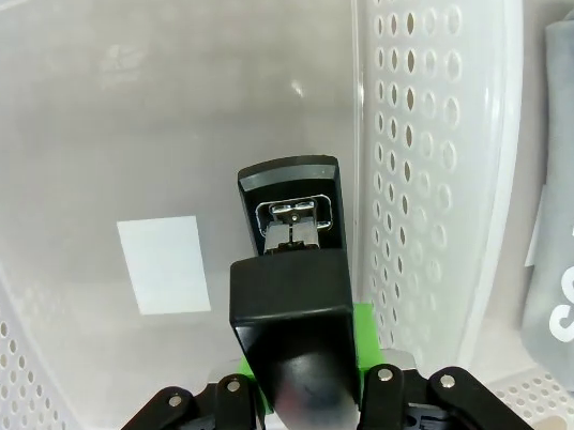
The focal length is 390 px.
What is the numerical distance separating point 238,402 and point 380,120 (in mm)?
109

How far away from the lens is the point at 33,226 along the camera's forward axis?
6.00 inches

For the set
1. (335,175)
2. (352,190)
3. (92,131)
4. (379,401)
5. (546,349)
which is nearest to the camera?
(379,401)

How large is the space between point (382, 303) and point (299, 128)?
83 mm

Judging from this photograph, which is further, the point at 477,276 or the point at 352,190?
the point at 352,190

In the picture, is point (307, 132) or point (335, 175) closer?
point (335, 175)

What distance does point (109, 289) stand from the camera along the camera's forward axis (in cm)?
17.1

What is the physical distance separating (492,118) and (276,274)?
0.062 meters

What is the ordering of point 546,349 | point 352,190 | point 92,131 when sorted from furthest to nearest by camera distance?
point 546,349 > point 352,190 > point 92,131

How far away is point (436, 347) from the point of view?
11.8 centimetres

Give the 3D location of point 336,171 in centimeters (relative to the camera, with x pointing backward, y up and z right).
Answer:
(-11.9, 1.3, 1.5)

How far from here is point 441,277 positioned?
4.37 inches

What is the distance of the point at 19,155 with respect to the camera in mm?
139

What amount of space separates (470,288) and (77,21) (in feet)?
0.535

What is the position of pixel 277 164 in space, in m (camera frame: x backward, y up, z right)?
(-0.118, 0.016, -0.003)

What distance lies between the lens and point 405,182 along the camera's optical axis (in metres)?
0.129

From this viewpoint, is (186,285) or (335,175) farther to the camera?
(186,285)

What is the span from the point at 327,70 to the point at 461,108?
2.57 inches

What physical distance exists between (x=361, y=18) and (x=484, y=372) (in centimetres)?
23.4

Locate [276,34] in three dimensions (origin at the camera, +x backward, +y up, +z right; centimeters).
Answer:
(-13.3, 6.7, -0.4)

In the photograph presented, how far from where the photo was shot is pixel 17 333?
0.168 m

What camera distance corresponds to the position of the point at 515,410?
212mm

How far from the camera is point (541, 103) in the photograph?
15.5cm
